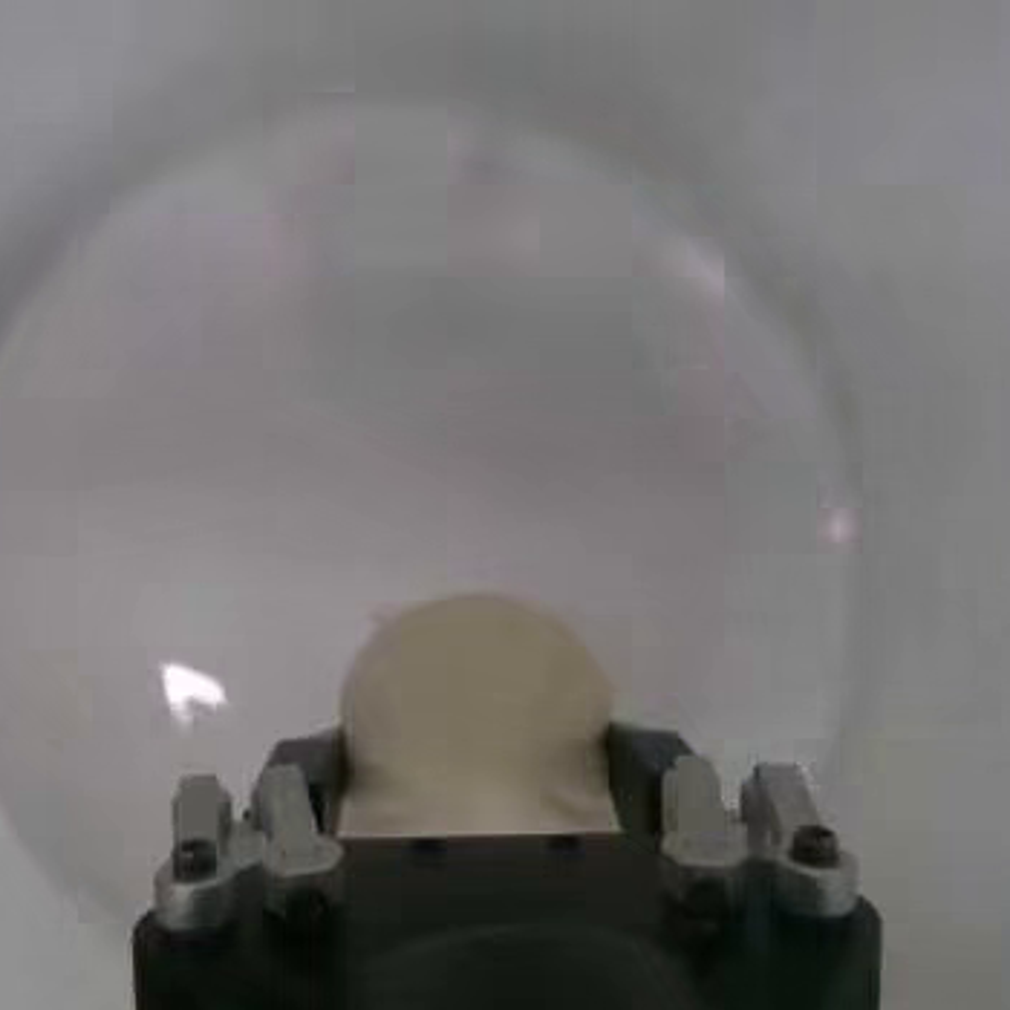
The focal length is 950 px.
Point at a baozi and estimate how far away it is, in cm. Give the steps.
Pixel: (477, 719)
Edges: (339, 715), (610, 715)
Span in the image = 610 − 339 = 271 px
Actual span ≈ 6.5 cm
Distance from the camera = focal length × actual span ÷ span in the image = 950 × 6.5 ÷ 271 = 22.8 cm
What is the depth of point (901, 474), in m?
0.364
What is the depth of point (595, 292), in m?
0.341
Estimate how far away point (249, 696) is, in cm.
34.1
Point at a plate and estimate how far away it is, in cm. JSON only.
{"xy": [105, 520], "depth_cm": 33.1}
